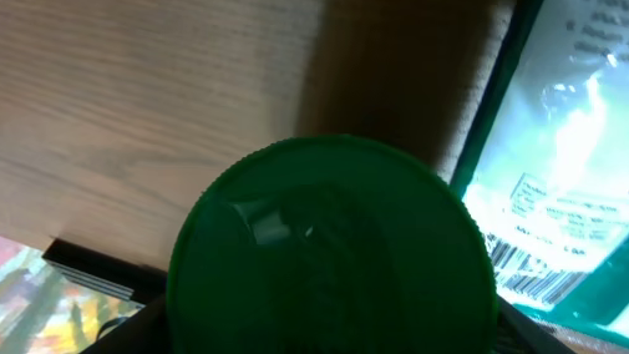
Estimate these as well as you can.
the round green plastic lid at pixel (330,262) distance from viewpoint: 0.08 m
the point at (513,334) vs the glossy green plastic packet at pixel (578,107) farther: The glossy green plastic packet at pixel (578,107)
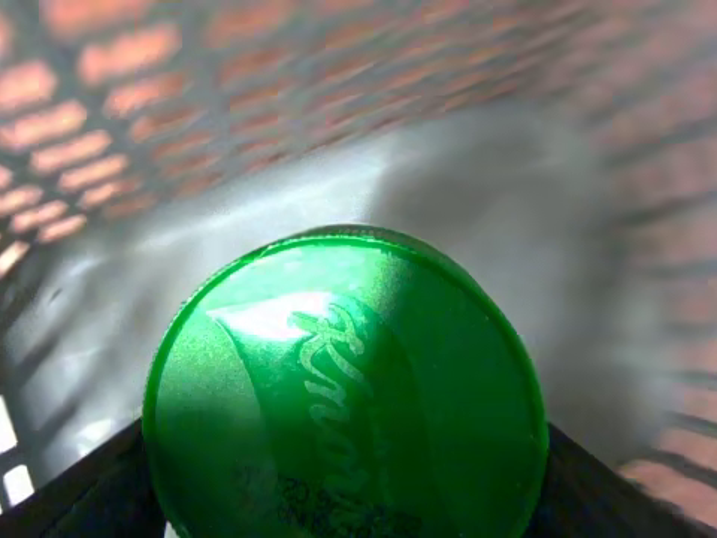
the point at (311,221) distance from viewpoint: 0.29 m
the point at (178,229) vs the point at (312,23) farther: The point at (178,229)
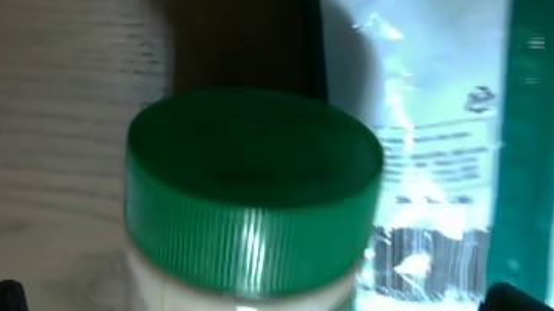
the small jar at pixel (243,271) distance from viewpoint: 0.11 m
the point at (174,269) vs the point at (116,74) farther: The point at (116,74)
